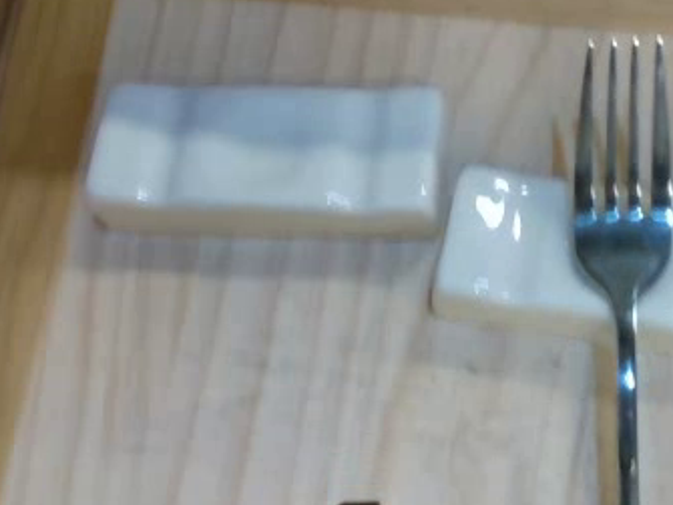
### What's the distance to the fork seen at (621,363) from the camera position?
approximately 32.8 centimetres

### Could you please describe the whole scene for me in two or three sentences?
Two glossy white blocks sit on a pale, wood-grained surface, with warmer-toned wood visible around its edges. A shiny metal fork with four tines is on the right, overlapping one of the blocks. The picture is slightly blurry.

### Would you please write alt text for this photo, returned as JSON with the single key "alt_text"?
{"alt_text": "A shiny metal fork with its tines pointing up, in front of one of two glossy white blocks on a pale wooden surface."}

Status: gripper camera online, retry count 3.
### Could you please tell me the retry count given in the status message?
The retry count is 3.

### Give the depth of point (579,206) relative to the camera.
approximately 33.7 centimetres

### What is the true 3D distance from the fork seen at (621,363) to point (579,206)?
approximately 4.5 centimetres

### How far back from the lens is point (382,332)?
approximately 36.0 centimetres

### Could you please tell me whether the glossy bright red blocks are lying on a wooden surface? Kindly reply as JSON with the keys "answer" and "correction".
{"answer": "Yes, the glossy blocks are on a wooden surface.", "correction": "The blocks are white, not bright red."}

